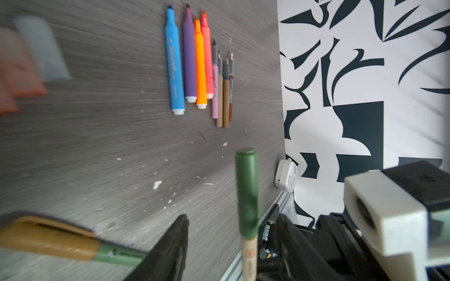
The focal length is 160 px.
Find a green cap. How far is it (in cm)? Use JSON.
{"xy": [247, 154], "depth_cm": 8.2}
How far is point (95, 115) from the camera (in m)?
0.136
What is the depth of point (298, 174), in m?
0.661
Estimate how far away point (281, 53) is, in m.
0.631
